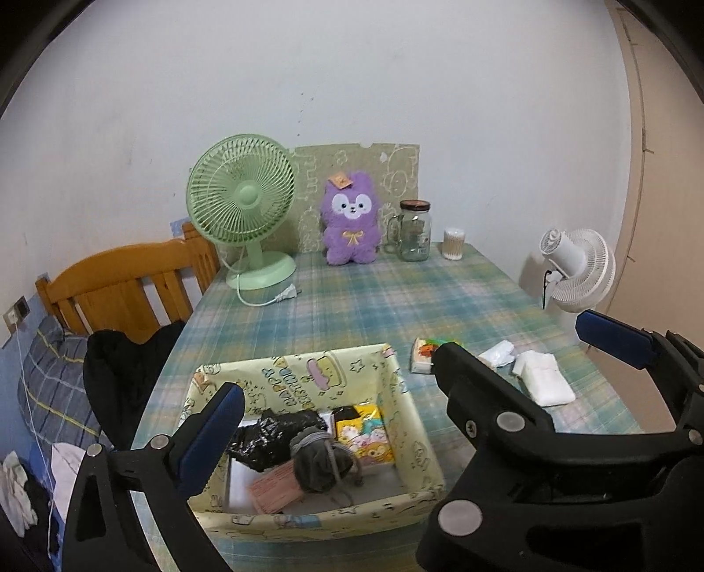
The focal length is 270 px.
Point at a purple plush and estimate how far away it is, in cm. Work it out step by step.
Position in the image: (350, 220)
Edges: (322, 219), (379, 217)
Size in the image = √((379 − 322)² + (219 − 217)²) = 57 px
Actual size ≈ 13.4 cm
Depth = focal length × actual size ÷ size in the image = 270 × 13.4 ÷ 57 = 63.5 cm
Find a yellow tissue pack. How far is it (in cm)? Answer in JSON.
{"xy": [363, 434], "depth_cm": 24.4}
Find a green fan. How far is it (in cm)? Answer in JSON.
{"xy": [242, 198], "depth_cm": 41.3}
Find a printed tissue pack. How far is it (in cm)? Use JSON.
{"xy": [424, 354], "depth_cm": 34.5}
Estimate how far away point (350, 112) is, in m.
0.529
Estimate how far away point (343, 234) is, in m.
0.599
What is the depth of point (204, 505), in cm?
16.0
